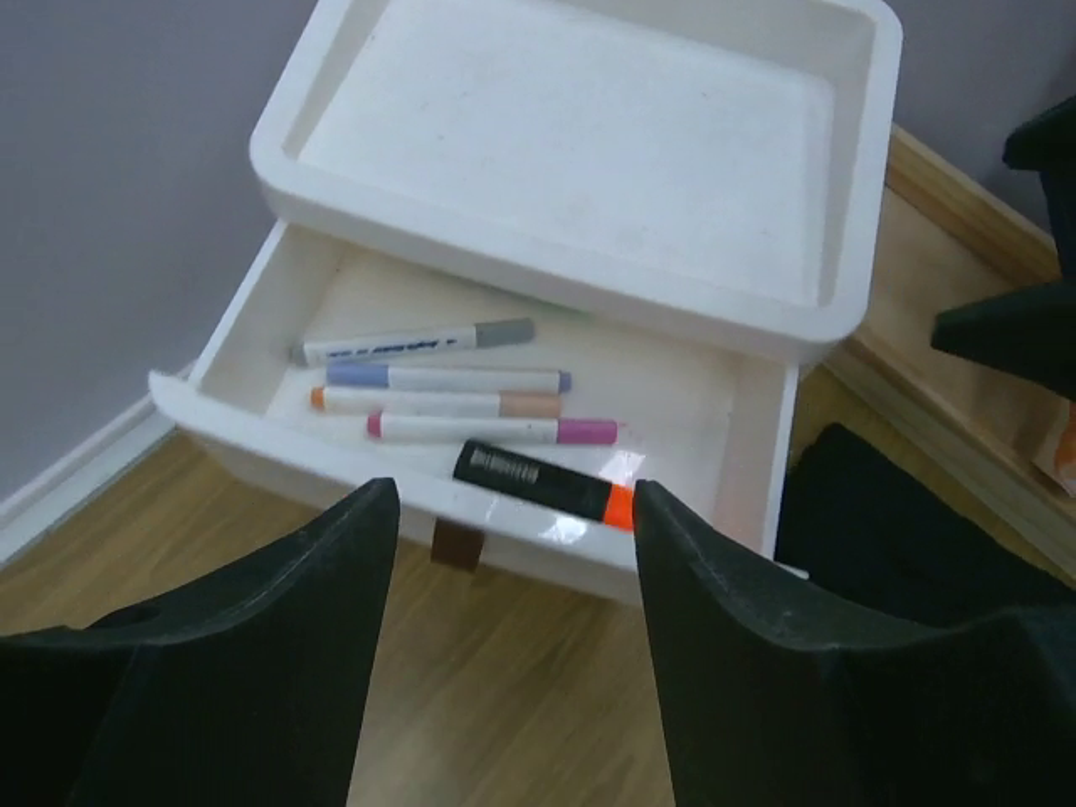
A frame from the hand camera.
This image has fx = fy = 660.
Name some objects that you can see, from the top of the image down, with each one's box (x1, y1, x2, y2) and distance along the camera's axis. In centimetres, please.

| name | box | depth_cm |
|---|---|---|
| white plastic drawer unit | [251, 0, 901, 365] | 31.4 |
| wooden tray | [827, 129, 1076, 575] | 62.8 |
| white plastic drawer unit | [151, 224, 797, 602] | 34.6 |
| blue marker | [291, 318, 535, 367] | 33.2 |
| orange marker | [311, 387, 562, 419] | 31.7 |
| pink marker | [367, 414, 619, 446] | 31.6 |
| black cloth | [777, 424, 1076, 627] | 44.8 |
| orange marker | [452, 440, 634, 531] | 31.0 |
| orange object | [602, 484, 634, 531] | 30.6 |

